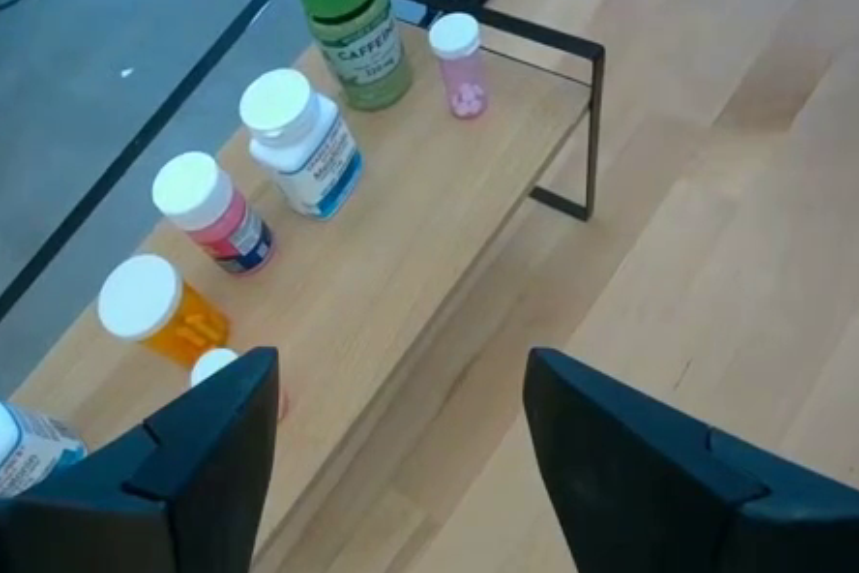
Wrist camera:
Operator: Horizontal direction for moving the small pink bottle @ (457, 30) to the white cap @ (142, 289)? (left/right)
Robot: Left.
Operator: In the wrist camera's frame, what's the left/right, up/down and forward/back translation from the white cap @ (142, 289) to the translucent white bottle @ (302, 146)? Measure in inches. Roughly is fine.
Robot: Right 3in, up 3in, forward 1in.
Operator: Up or down: which image direction moves the gripper away from the small pink bottle @ (457, 30)?
Robot: Down.
